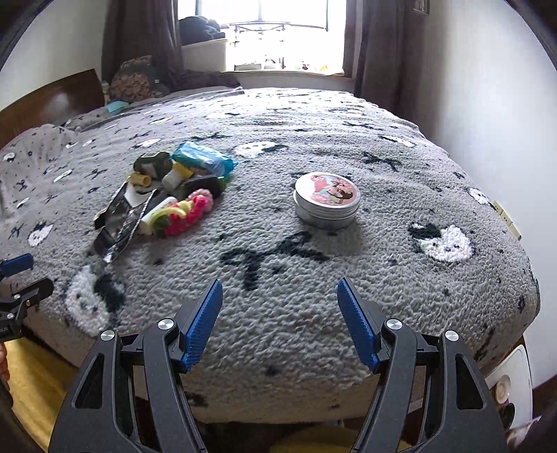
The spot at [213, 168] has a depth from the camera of 27.0 cm.
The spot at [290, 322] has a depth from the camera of 13.9 cm.
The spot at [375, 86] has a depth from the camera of 124.5 cm.
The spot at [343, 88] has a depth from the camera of 138.9 cm.
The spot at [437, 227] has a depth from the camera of 20.8 cm.
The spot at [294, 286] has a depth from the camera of 15.7 cm.
